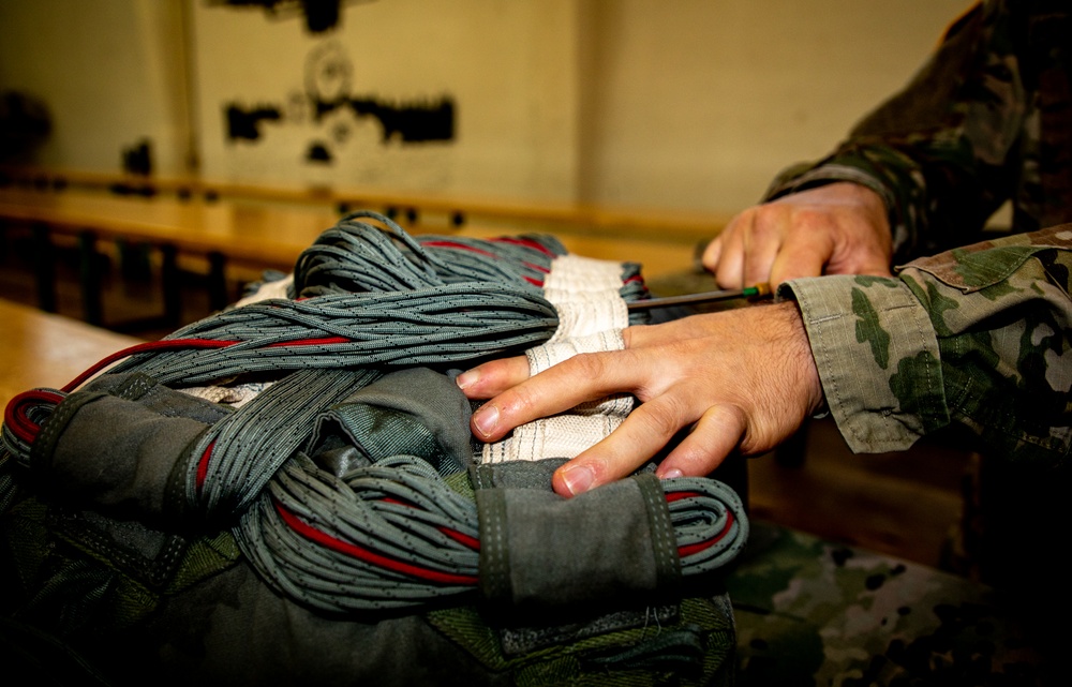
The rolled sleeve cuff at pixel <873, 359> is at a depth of 38.3 cm.
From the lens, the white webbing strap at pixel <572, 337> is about 42.0 cm away.
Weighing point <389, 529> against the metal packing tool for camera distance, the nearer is point <389, 529>.
